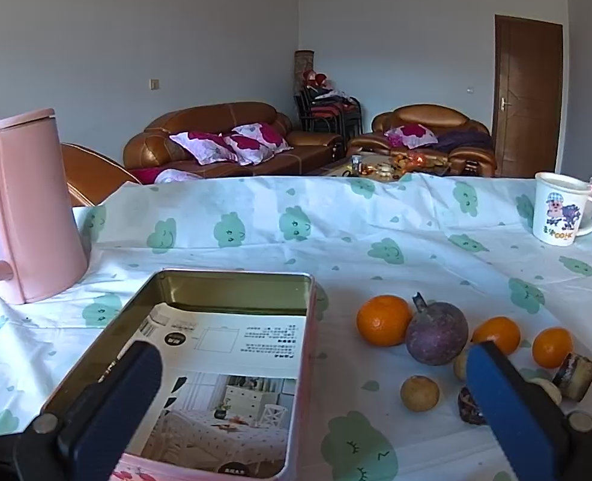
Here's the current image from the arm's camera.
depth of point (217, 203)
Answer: Around 53 cm.
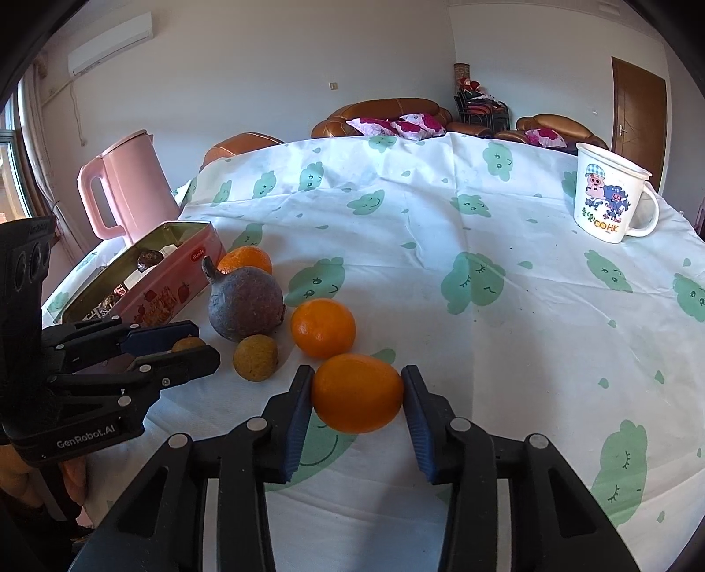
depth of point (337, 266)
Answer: Around 22 cm.
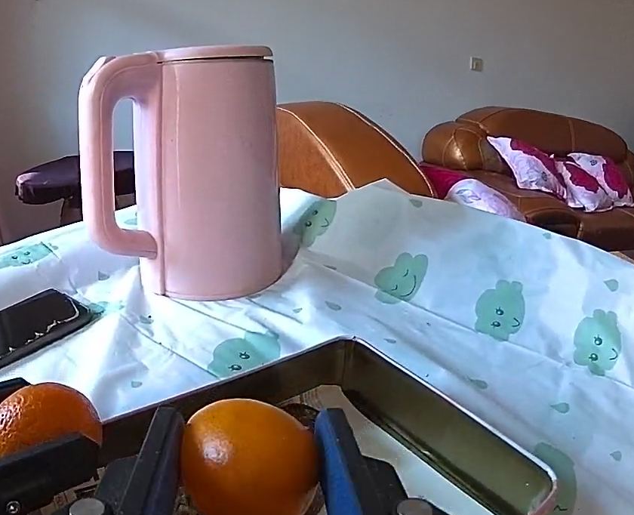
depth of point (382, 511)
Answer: Around 8 cm.
